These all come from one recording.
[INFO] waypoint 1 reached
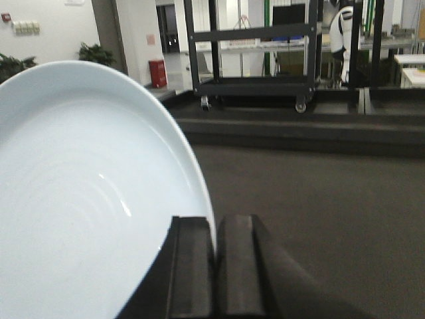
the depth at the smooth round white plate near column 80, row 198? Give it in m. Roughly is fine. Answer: approximately 0.17 m
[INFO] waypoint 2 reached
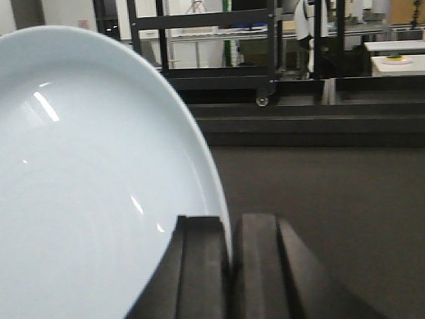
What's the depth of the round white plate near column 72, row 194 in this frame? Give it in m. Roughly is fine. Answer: approximately 0.18 m
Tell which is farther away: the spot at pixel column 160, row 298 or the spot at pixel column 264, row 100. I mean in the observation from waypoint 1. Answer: the spot at pixel column 264, row 100
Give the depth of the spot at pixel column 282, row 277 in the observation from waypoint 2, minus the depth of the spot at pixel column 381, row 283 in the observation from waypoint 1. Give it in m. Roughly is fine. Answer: -0.43 m
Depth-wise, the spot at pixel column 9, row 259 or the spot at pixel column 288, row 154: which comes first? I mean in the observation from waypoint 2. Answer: the spot at pixel column 9, row 259
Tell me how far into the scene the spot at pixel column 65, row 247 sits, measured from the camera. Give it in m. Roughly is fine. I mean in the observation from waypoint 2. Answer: approximately 0.18 m
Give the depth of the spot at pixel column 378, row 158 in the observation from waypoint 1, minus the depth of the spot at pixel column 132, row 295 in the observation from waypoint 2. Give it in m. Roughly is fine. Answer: 0.76 m
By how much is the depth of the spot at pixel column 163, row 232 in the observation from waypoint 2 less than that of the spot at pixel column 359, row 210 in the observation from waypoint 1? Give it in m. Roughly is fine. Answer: 0.53 m
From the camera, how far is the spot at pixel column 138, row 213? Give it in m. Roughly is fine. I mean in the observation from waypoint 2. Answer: approximately 0.17 m
